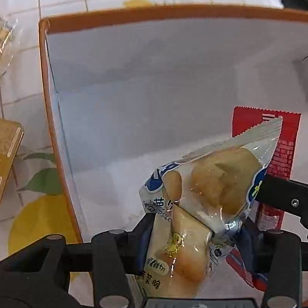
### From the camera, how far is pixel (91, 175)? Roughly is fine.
24 cm

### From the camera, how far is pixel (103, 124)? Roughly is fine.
25 cm

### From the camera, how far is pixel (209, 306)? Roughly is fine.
6 cm

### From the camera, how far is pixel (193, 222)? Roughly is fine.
12 cm

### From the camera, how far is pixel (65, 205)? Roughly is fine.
23 cm

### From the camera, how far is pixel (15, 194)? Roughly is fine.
22 cm

